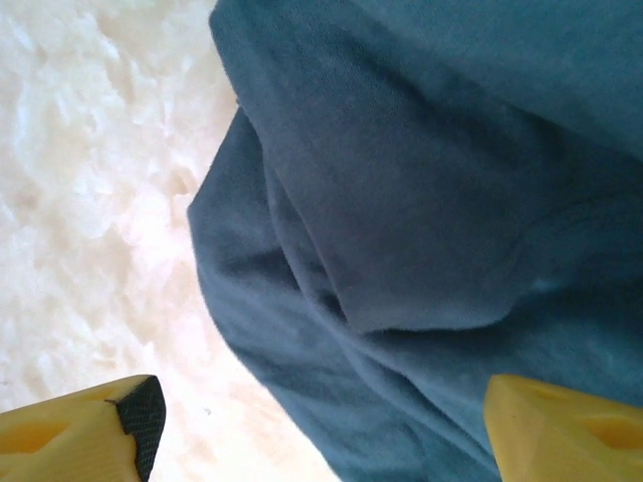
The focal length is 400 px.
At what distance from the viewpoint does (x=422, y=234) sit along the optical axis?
11.2 cm

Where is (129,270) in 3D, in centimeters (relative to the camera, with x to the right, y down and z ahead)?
(-10.0, 1.3, 20.4)

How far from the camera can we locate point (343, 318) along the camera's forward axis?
130mm

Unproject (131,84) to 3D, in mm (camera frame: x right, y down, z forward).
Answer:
(-95, -80, 195)

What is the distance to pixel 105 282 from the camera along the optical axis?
21.2 centimetres

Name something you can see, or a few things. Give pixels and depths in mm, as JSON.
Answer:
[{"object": "blue cloth", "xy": [431, 200], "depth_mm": 111}]

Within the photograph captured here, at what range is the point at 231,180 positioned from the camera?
0.147 meters

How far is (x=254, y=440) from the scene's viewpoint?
0.182 metres

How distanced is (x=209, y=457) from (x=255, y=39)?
7.33 inches

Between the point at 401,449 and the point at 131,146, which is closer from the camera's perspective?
the point at 401,449

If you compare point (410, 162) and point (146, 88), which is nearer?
point (410, 162)

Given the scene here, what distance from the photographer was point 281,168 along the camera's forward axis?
0.116 metres

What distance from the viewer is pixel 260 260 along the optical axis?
148 millimetres

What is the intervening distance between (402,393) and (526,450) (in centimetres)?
6.0

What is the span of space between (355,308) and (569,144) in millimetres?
77

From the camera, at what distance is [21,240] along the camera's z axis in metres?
0.237

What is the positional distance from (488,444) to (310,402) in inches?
2.75

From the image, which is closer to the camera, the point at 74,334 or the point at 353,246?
the point at 353,246
